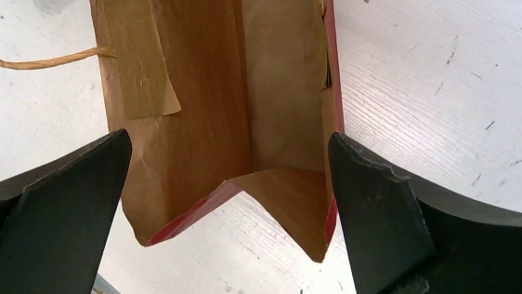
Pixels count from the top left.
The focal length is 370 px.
| tool tip to the bag at pixel [213, 19] | 23.3 centimetres |
